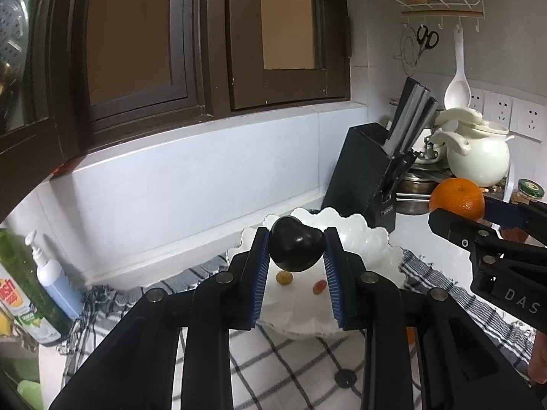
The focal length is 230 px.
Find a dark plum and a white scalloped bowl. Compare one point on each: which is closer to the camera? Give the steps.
Dark plum: at (297, 247), depth ≈ 10.7 cm
White scalloped bowl: at (369, 250), depth ≈ 39.8 cm
Comparison: 10.7 < 39.8
Answer: dark plum
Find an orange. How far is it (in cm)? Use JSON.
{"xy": [457, 198], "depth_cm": 13.5}
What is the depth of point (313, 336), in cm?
22.9
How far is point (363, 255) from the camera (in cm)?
40.1
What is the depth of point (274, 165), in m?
0.483
